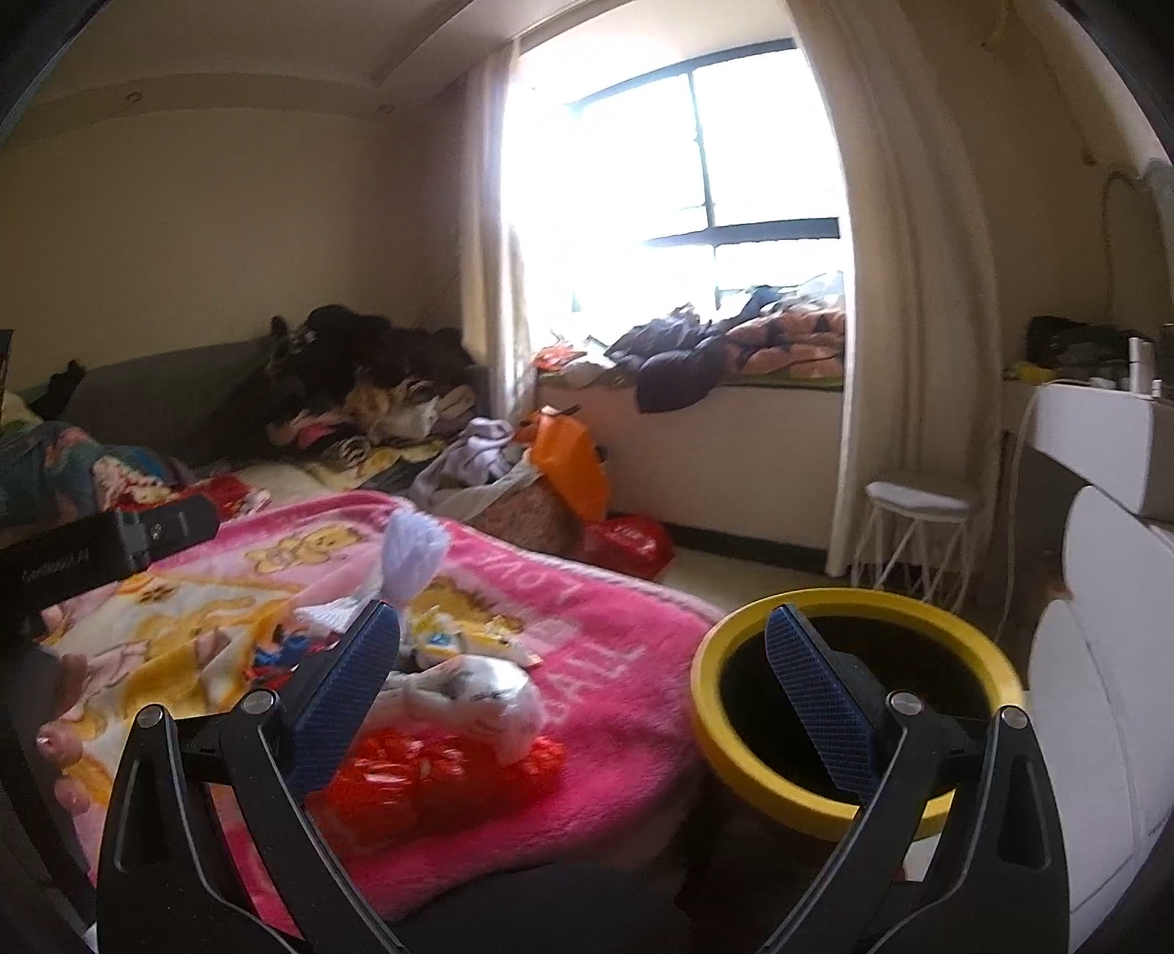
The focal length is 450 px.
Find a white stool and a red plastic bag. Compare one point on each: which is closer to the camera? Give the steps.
White stool: at (927, 501), depth ≈ 82.4 cm
Red plastic bag: at (633, 544), depth ≈ 158.1 cm
Depths: 82.4 < 158.1
Closer to the camera: white stool
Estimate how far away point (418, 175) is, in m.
2.35
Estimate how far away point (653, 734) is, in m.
0.28
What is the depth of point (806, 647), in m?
0.09
